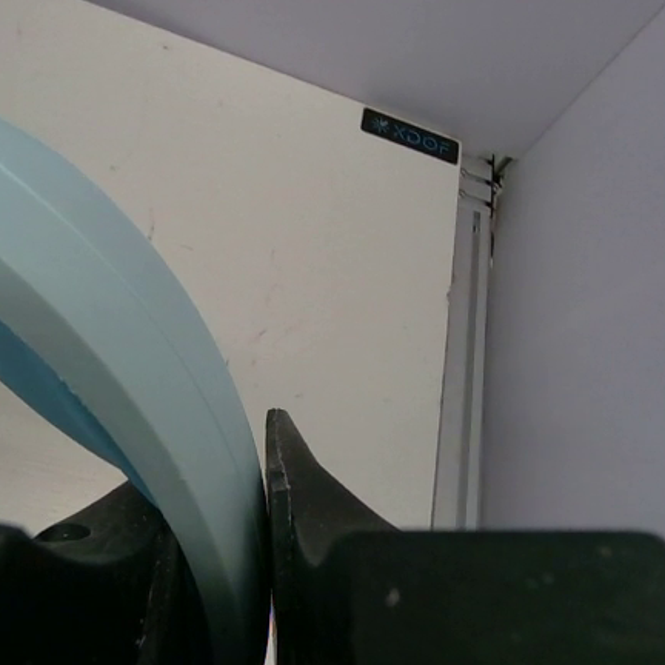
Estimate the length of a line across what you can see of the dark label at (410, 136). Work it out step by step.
Actual span ~ 10.9 cm
Edges: (362, 118), (457, 154)
Span in pixels = sqrt((457 - 362)**2 + (154 - 118)**2) = 102 px
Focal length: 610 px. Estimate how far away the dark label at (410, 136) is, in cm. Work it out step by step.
Depth = focal length * actual span / span in pixels = 610 * 10.9 / 102 = 65.2 cm
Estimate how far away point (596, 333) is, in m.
0.46
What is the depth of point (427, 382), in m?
0.53
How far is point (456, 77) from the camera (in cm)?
58.6
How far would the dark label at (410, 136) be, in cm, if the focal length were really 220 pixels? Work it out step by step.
Depth = focal length * actual span / span in pixels = 220 * 10.9 / 102 = 23.5 cm
